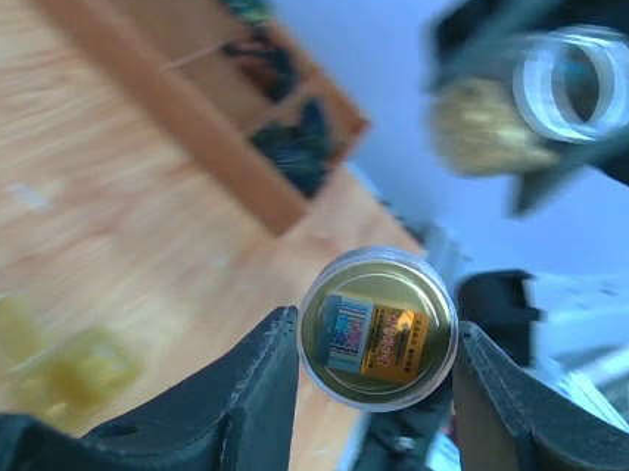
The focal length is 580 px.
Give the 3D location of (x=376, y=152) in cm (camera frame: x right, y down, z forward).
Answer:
(8.8, -11.7, 81.2)

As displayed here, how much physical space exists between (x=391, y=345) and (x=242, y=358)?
4.3cm

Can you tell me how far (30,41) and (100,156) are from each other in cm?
11.4

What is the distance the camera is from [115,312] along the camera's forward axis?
0.398m

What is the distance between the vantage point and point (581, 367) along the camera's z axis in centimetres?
83.6

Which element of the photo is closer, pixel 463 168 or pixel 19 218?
pixel 463 168

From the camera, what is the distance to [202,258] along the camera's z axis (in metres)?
0.481

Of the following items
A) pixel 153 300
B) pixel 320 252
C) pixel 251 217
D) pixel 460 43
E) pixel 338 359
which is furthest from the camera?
pixel 320 252

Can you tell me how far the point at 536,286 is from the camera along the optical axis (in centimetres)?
48.7

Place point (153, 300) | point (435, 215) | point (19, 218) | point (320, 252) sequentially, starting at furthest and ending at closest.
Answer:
point (435, 215) > point (320, 252) > point (153, 300) > point (19, 218)

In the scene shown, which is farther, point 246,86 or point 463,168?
point 246,86

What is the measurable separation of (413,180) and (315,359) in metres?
0.726

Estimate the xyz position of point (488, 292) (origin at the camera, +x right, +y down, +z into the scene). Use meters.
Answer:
(0.154, 0.050, 0.495)

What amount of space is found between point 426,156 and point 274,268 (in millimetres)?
349

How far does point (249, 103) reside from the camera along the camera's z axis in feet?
1.931

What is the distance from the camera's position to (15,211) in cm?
39.4

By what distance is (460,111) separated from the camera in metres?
0.214

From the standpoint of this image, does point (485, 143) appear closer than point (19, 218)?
Yes

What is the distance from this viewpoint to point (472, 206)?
0.802 meters

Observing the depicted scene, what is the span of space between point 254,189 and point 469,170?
33.9 centimetres

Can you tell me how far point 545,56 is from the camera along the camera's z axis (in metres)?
0.189

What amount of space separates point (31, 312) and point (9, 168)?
11.0 centimetres

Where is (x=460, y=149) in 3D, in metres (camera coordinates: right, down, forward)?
(0.056, -0.033, 0.218)
